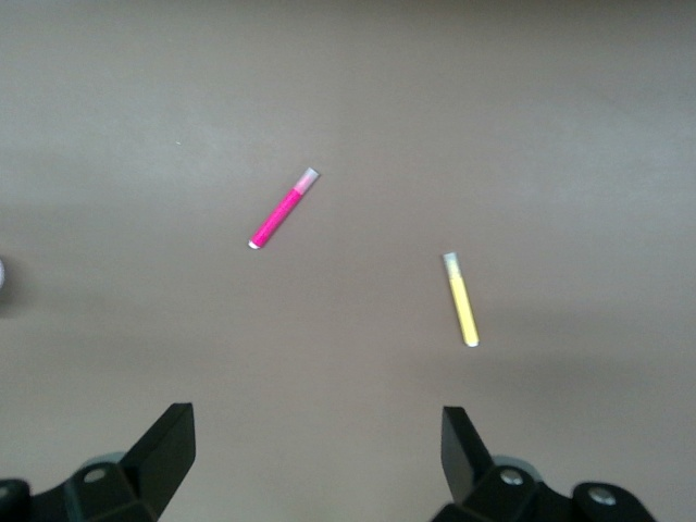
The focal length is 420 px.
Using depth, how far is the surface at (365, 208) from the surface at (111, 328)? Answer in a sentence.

They're about 40.4 centimeters apart.

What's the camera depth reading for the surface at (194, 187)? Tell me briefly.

Around 57.4 centimeters.

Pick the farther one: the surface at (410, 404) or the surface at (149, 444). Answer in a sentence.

The surface at (410, 404) is further away.

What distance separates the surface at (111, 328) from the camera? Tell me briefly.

Approximately 60.2 centimeters.

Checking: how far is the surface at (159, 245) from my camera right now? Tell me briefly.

About 58.5 centimeters from the camera.

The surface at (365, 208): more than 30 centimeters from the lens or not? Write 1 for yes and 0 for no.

1

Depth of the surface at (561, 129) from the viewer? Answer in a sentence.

I'd say 54.4 centimeters.

